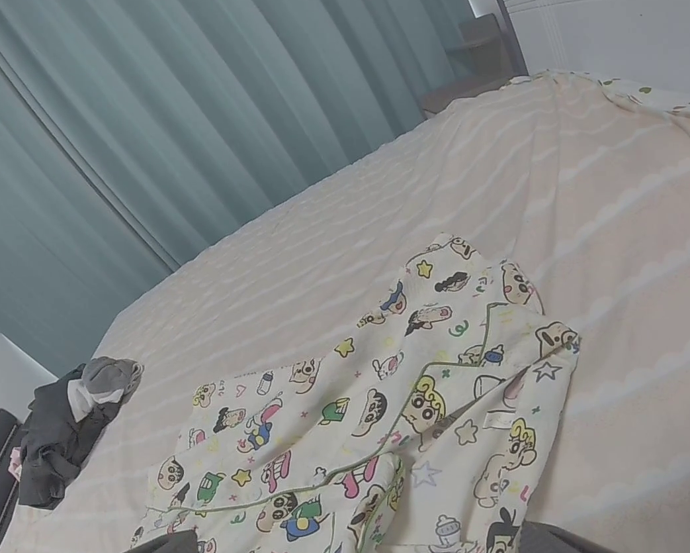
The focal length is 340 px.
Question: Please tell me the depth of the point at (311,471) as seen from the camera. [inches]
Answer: 11.9 inches

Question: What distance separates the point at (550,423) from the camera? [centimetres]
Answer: 21.8 centimetres

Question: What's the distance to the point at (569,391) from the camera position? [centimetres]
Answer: 23.7 centimetres

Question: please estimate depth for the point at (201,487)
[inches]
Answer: 13.8 inches

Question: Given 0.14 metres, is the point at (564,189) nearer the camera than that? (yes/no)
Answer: No

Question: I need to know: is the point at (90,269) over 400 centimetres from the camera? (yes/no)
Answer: No

